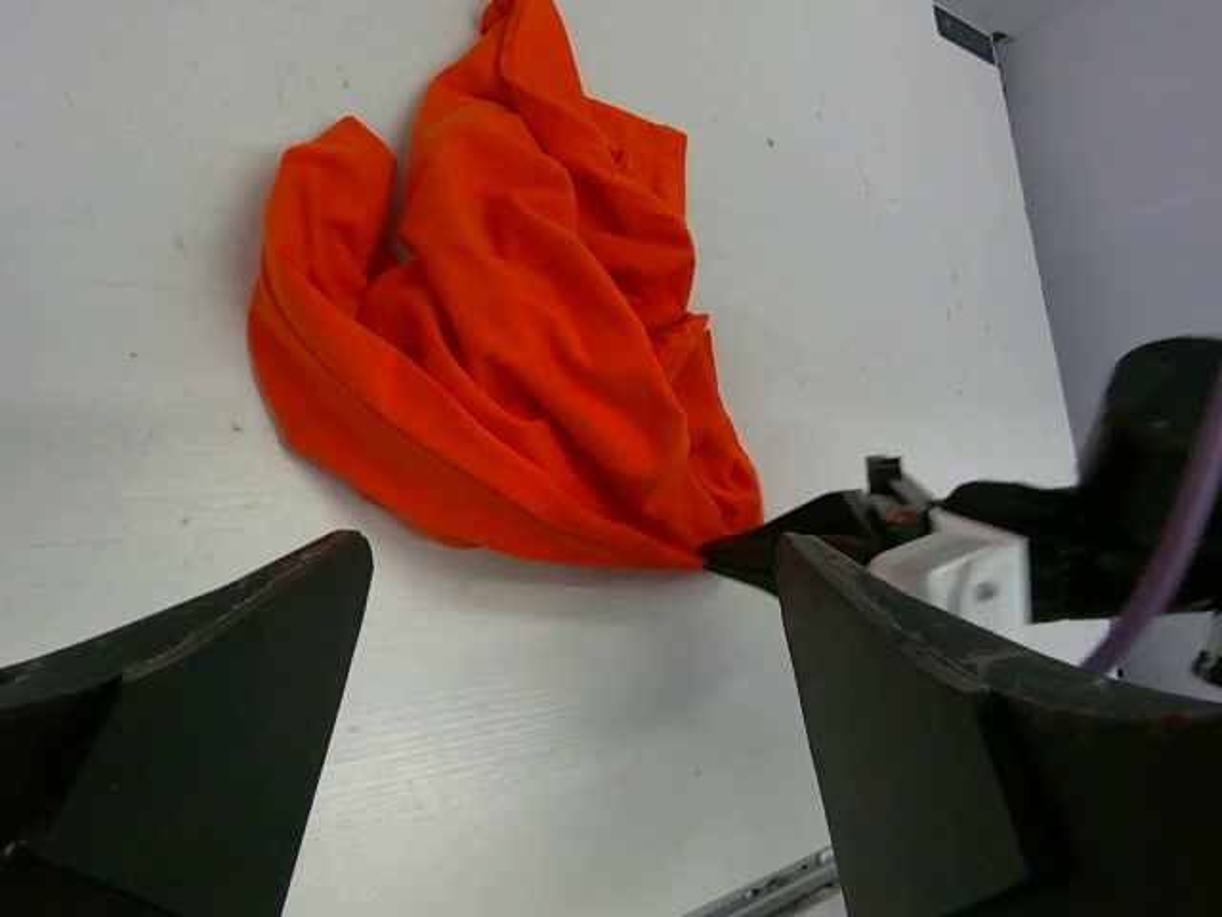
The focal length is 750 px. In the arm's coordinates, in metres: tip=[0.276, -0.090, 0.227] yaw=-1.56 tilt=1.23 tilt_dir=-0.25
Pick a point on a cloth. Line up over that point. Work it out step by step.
Cloth: at (510, 383)
Spot straight below the gripper: (302, 609)
Offset right in the image: about 0.059 m
Offset up in the image: about 0.092 m
Image right, in the arm's axes = (cos(yaw), sin(yaw)) = (cos(-1.56), sin(-1.56)) = (0.011, -1.000)
Image up, in the arm's axes = (-sin(yaw), cos(yaw)) = (1.000, 0.011)
Move = offset right * image right + offset up * image up = 0.059 * (0.011, -1.000) + 0.092 * (1.000, 0.011) = (0.093, -0.058) m
New position = tip + move = (0.276, -0.090) + (0.093, -0.058) = (0.369, -0.148) m
Length of the move = sqrt(0.093^2 + (-0.058)^2) = 0.110 m
Lined up to begin with (within 0.02 m)? 0.110 >= 0.02, so no
